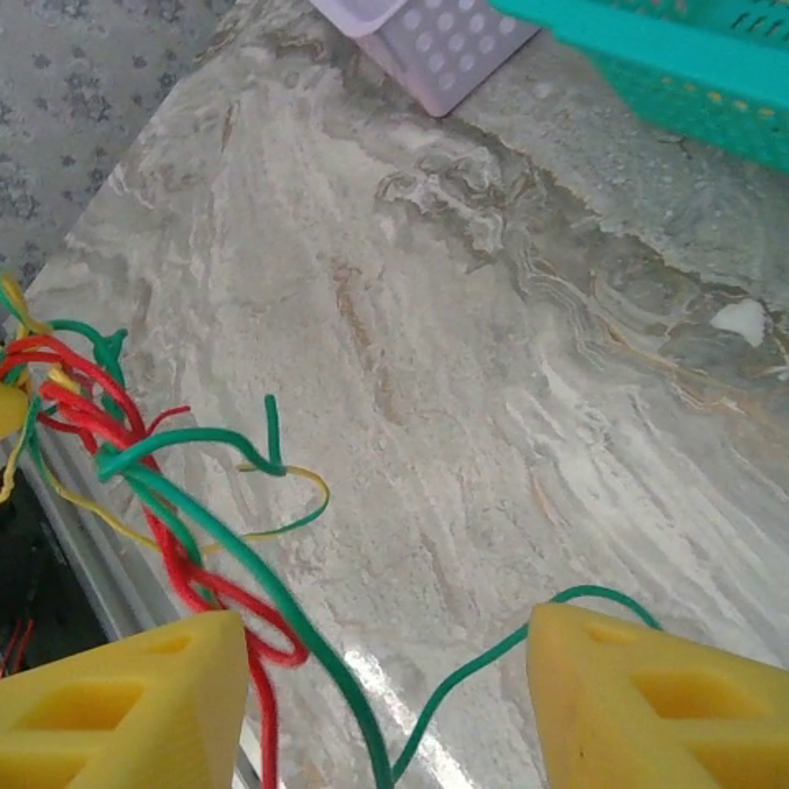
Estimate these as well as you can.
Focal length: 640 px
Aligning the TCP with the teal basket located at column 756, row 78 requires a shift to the right.
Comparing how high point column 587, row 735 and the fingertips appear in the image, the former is lower.
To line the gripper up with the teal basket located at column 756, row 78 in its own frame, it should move 10.8 cm right and 7.7 cm up.
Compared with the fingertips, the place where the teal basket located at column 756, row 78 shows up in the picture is higher.
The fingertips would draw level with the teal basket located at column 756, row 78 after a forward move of 13.5 cm.
